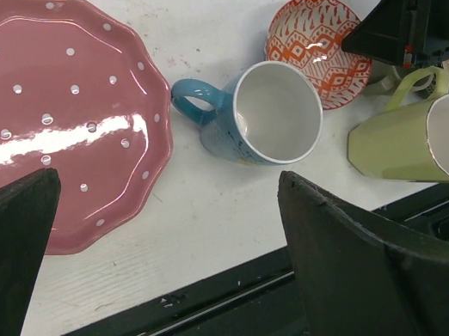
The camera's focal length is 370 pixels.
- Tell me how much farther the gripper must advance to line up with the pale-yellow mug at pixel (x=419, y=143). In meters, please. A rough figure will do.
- Approximately 0.13 m
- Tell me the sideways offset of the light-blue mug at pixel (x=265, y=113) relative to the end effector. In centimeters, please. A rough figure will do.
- Right: 8 cm
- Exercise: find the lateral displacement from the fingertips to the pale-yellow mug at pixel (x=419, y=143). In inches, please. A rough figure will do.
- Right: 9 in
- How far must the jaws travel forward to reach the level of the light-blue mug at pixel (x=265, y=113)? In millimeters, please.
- Approximately 157 mm
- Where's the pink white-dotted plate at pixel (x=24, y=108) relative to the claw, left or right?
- Left
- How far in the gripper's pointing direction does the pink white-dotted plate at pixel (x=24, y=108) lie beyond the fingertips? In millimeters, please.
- Approximately 109 mm
